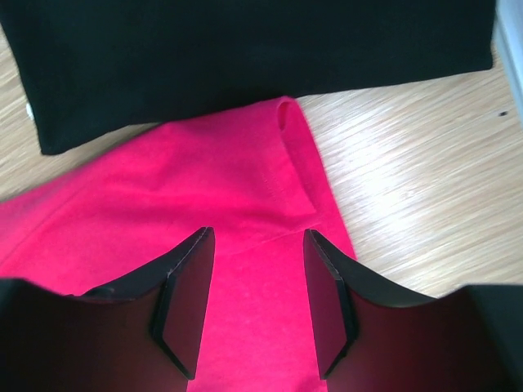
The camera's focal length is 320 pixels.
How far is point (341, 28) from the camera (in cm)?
19.0
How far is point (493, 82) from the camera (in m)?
0.21
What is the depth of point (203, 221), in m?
0.24
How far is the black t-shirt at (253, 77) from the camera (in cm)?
20.0
